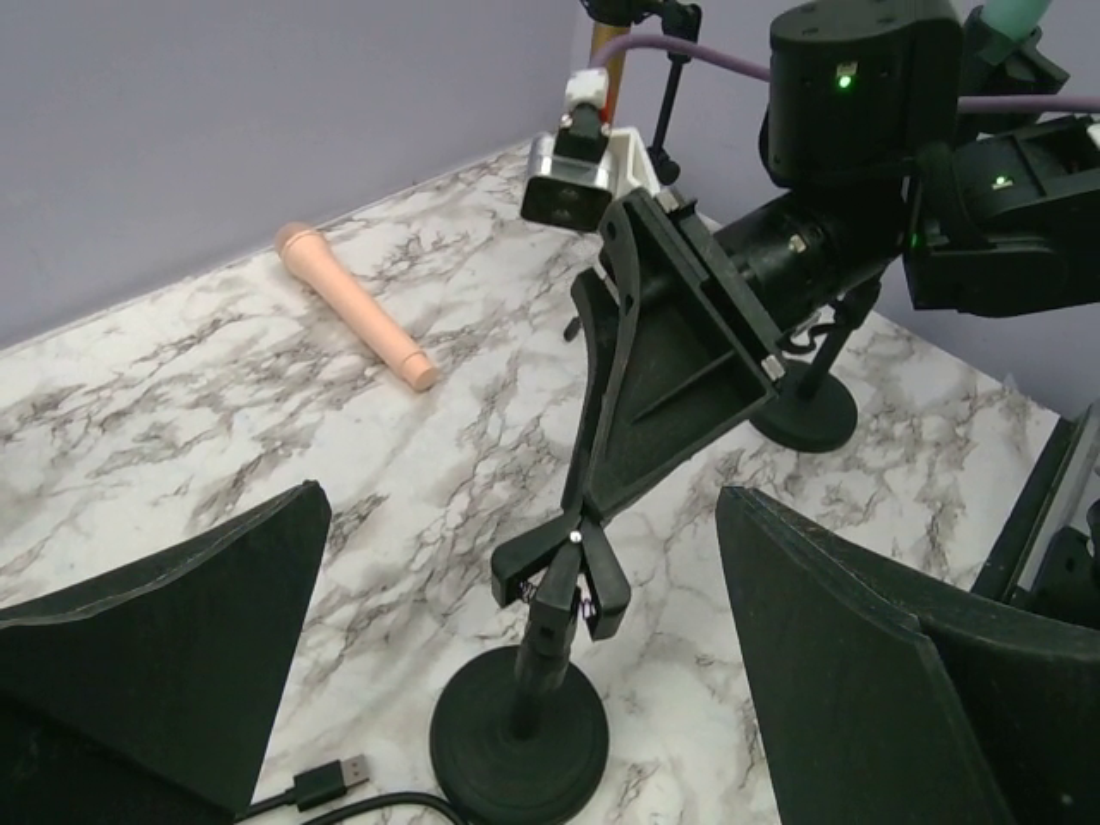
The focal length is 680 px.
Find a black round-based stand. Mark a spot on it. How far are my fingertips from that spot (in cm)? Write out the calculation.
Where the fingertips would meet: pixel (525, 505), depth ≈ 14.9 cm
Black round-based stand: pixel (502, 777), depth ≈ 38.6 cm
Ahead = object depth − fingertip depth = 38.6 − 14.9 = 23.7 cm
Right of the fingertips ≈ -2.4 cm
Down from the fingertips ≈ 18.7 cm
Distance = √(ahead² + right² + down²) = √(23.7² + (-2.4)² + 18.7²) = 30.3 cm
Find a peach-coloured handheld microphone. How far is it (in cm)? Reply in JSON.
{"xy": [303, 248], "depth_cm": 64.1}
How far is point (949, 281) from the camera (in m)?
0.282
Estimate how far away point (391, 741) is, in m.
0.406
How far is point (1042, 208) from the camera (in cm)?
26.2
